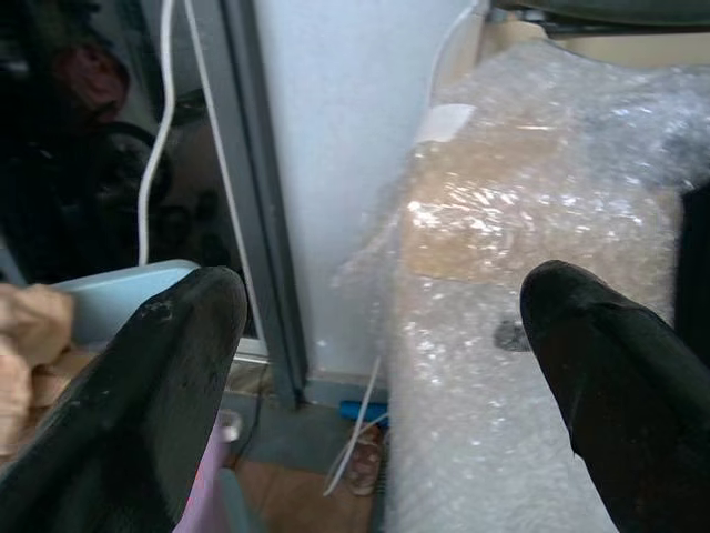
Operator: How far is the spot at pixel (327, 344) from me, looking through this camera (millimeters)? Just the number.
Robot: 1041
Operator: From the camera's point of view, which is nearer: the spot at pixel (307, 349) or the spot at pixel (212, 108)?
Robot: spot at pixel (212, 108)
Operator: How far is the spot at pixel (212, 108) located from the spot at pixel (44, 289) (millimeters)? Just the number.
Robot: 420
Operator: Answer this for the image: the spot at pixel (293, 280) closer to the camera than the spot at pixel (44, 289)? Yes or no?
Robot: No
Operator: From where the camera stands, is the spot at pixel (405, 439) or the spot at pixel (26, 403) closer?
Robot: spot at pixel (405, 439)
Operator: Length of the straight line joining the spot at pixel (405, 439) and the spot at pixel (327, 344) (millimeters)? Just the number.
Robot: 792
